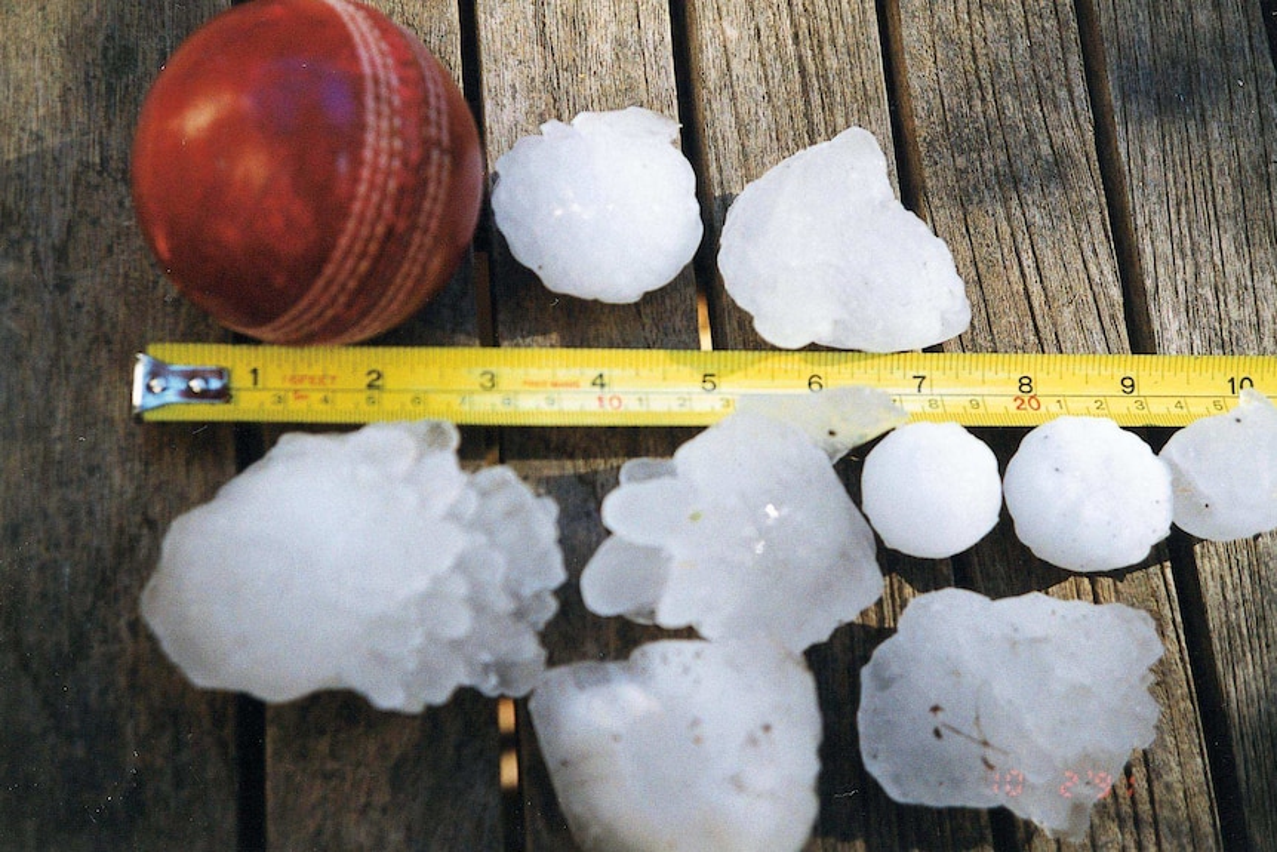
| spatial distance the white ice chunk located at x=360, y=572 to the point at x=563, y=37 (centimeters) | 15.1 |
| spatial distance the tape measure end clip located at x=177, y=384 to the point at x=366, y=359 (centimeters) | 4.3 |
| spatial distance the point at x=43, y=397 to the point at x=1028, y=317 (centimeters) | 24.2 |
| the point at x=43, y=397 distance from viewpoint (centimeters) | 31.4 |
| shallower of the white ice chunk located at x=360, y=572 and the point at x=1028, y=317 | white ice chunk located at x=360, y=572 |
| camera-to-tape measure end clip located at x=177, y=384 distance (centimeters) | 31.1 |
